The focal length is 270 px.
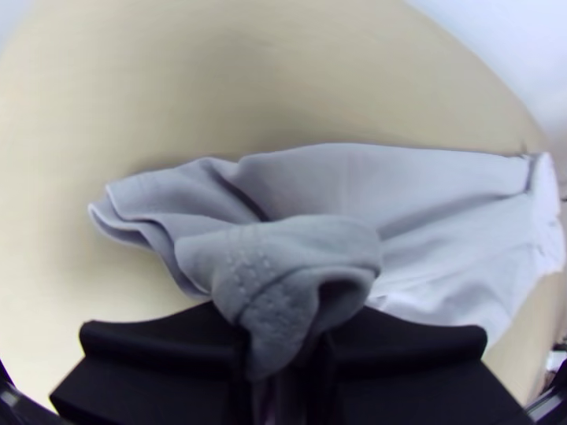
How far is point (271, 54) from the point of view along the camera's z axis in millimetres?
147

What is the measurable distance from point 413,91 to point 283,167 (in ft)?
0.511

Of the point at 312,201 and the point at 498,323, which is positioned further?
the point at 498,323

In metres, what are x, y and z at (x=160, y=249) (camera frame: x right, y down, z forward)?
(-0.049, 0.014, 0.100)

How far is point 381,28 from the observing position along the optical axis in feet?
0.675

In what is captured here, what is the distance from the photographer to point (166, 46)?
0.122 m

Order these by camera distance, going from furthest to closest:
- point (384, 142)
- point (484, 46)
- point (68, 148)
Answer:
point (484, 46)
point (384, 142)
point (68, 148)

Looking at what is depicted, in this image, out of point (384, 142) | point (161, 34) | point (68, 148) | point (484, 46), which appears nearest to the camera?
point (68, 148)

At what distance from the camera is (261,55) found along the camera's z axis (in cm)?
14.4

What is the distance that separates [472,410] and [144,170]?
134 millimetres

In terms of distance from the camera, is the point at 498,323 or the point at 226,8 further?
the point at 498,323

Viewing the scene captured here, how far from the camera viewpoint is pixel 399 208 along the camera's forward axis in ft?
0.509

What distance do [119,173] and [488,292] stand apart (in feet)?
0.911

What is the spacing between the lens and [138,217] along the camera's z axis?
9.9cm

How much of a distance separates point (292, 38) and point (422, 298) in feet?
0.637

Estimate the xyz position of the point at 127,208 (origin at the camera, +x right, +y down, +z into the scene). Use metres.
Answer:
(-0.064, -0.002, 0.099)

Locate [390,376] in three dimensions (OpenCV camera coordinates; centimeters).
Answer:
(1.9, 2.9, 3.9)

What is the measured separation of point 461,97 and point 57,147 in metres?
0.362

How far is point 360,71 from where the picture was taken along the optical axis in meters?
0.176

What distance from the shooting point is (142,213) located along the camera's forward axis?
0.101m

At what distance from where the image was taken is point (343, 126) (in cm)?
15.7

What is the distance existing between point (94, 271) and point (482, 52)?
2.121ft

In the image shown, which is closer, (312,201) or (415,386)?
(415,386)
